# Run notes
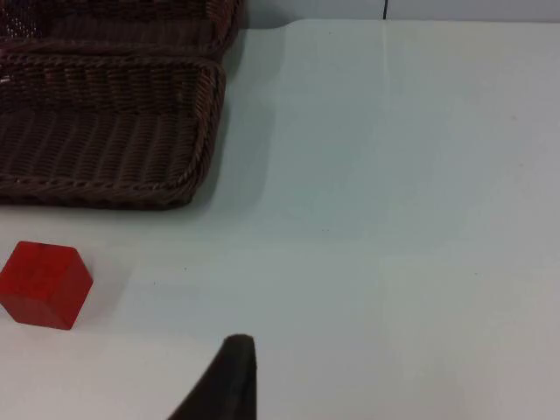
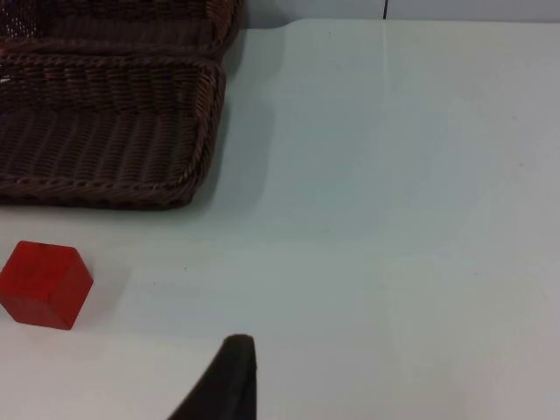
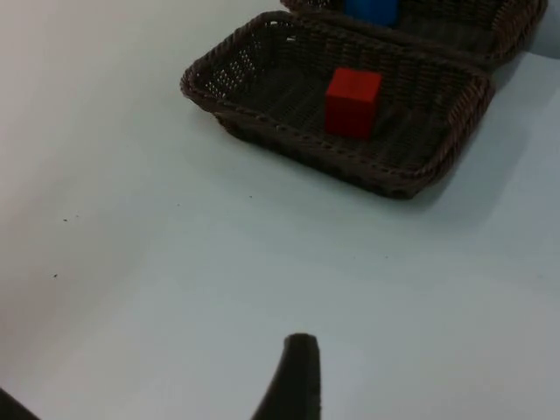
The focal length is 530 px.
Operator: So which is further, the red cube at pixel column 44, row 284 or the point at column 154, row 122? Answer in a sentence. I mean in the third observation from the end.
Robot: I think the point at column 154, row 122.
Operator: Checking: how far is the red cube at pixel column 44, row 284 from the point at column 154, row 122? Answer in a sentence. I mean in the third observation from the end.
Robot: They're about 235 mm apart.
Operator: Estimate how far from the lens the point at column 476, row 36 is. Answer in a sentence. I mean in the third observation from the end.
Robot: It's about 685 mm away.
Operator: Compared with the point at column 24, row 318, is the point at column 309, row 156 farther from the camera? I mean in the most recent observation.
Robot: yes
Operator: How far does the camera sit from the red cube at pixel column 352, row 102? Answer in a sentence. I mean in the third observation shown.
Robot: I'd estimate 534 mm.
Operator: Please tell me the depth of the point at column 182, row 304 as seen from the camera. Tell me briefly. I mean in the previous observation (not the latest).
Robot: Looks like 445 mm.
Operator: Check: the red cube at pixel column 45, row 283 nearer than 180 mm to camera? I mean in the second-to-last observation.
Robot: no
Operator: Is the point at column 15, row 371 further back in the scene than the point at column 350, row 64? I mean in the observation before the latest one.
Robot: no
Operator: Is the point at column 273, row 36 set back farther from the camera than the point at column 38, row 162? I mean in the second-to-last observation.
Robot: yes
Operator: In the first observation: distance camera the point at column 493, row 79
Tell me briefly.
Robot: 628 mm, roughly.
